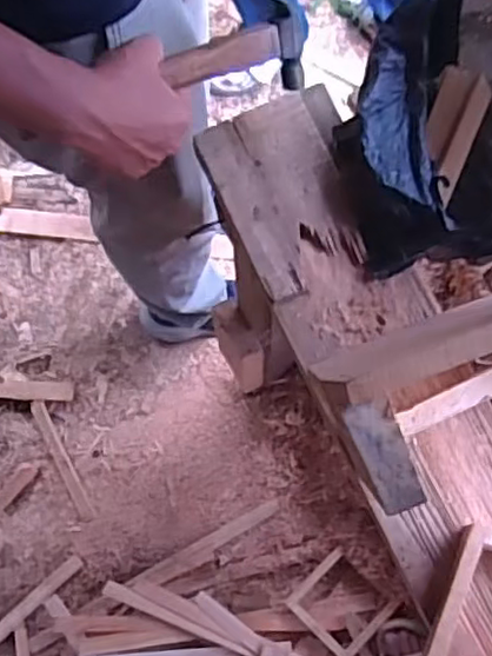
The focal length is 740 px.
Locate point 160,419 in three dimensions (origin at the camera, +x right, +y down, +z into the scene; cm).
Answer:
(-15.8, 17.6, 139.5)

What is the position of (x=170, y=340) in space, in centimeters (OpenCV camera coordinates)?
(-14.2, 3.1, 145.0)

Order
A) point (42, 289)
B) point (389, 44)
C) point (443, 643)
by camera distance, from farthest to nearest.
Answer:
1. point (42, 289)
2. point (389, 44)
3. point (443, 643)

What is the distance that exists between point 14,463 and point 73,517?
0.485ft

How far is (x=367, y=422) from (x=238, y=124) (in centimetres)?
37.1

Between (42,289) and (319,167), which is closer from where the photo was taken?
(319,167)

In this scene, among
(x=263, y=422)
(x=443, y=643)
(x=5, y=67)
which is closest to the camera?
(x=5, y=67)

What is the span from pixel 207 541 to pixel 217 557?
0.113 ft

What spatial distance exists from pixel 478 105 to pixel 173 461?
83.4 cm

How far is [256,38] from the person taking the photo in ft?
2.264

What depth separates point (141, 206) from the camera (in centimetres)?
94.9

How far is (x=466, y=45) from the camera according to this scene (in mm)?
779

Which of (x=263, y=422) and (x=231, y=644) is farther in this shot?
(x=263, y=422)

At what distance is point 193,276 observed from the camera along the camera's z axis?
1201 mm

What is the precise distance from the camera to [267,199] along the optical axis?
0.761 m

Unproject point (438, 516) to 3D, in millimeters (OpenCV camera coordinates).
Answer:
(187, 183, 686)

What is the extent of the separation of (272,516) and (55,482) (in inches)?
15.64

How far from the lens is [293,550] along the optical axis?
1294 millimetres

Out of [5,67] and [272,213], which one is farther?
[272,213]

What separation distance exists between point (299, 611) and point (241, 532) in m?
0.180

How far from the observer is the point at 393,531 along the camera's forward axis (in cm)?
68.6

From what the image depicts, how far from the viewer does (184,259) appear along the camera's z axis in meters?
1.137

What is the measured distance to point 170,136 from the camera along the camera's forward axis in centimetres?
65.2
